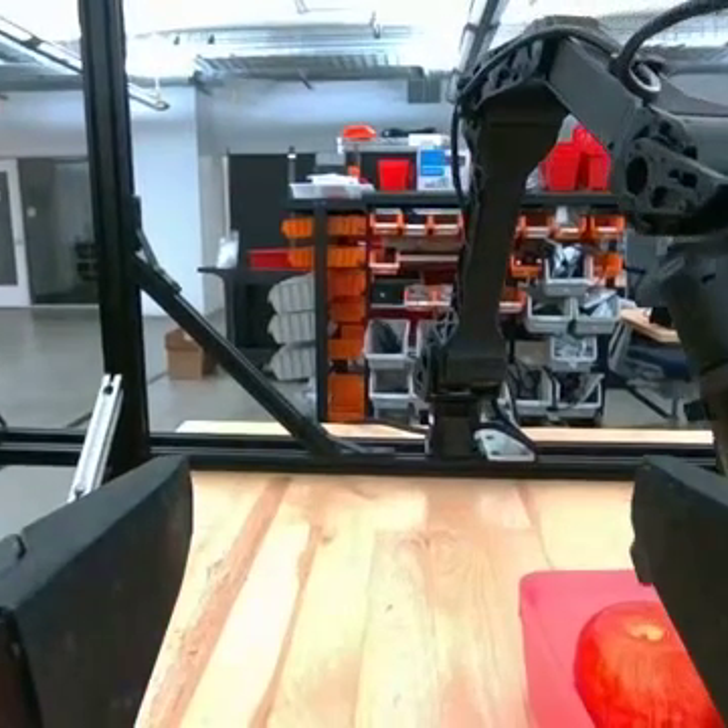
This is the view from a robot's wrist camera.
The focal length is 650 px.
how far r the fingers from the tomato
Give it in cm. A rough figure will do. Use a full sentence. The tomato lies roughly 26 cm from the fingertips.
